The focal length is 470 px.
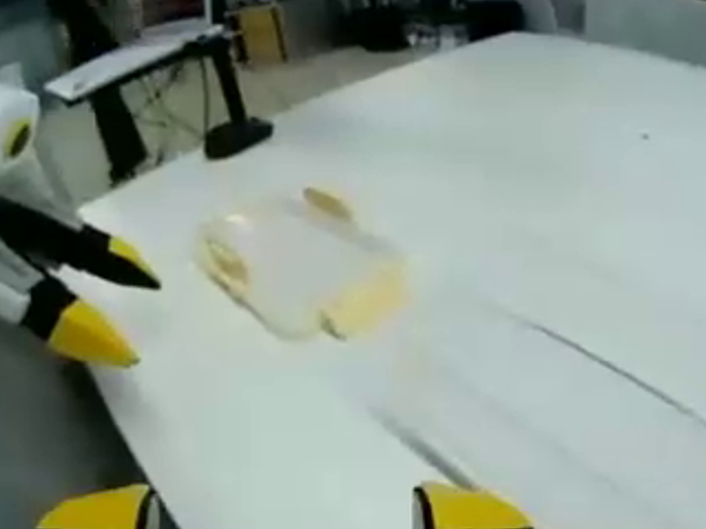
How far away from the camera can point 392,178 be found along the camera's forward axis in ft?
1.531

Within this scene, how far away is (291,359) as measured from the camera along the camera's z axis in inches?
11.15

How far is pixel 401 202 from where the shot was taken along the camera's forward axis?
423 millimetres

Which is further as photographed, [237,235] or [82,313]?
[237,235]

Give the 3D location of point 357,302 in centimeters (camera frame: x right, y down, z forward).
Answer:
(0.3, 2.5, 31.2)

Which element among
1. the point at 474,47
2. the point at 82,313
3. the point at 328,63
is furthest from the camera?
the point at 328,63

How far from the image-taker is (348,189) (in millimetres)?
460

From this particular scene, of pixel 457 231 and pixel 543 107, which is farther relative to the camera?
pixel 543 107

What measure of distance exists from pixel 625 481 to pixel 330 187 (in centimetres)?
37.4

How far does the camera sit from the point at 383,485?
20.8 cm

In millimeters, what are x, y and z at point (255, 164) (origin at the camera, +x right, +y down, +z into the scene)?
(-115, -121, 549)

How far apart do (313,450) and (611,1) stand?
47.88 inches

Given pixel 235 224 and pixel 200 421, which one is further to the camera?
pixel 235 224

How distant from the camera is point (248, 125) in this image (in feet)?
1.986

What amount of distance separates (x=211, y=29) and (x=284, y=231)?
0.422m

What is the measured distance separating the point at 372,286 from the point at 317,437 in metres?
0.122

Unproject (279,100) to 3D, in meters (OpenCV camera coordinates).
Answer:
(-0.530, -1.253, 3.398)

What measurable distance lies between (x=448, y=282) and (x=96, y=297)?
29.2 cm

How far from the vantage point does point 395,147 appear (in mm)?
534

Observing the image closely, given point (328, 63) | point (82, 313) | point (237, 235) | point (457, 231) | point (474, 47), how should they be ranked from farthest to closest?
point (328, 63) > point (474, 47) > point (237, 235) > point (457, 231) > point (82, 313)

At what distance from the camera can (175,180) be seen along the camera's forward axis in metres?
0.558

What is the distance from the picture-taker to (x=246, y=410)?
0.833ft

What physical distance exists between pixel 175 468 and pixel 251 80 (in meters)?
4.436
